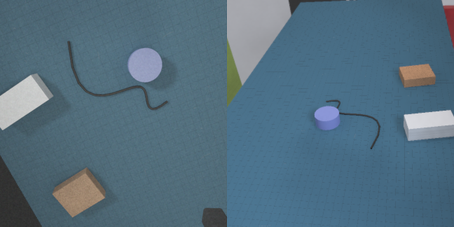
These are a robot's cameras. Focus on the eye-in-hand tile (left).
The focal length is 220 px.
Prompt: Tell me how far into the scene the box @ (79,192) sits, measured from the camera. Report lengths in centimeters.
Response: 41.4 centimeters

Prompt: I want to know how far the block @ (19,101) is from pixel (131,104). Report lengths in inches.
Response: 7.3 inches

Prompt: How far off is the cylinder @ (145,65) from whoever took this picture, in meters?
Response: 0.354 meters

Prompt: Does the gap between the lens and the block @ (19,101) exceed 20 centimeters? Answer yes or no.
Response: yes

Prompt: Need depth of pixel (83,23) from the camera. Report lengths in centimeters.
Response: 36.0 centimeters

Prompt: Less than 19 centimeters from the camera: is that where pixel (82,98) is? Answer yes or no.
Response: no

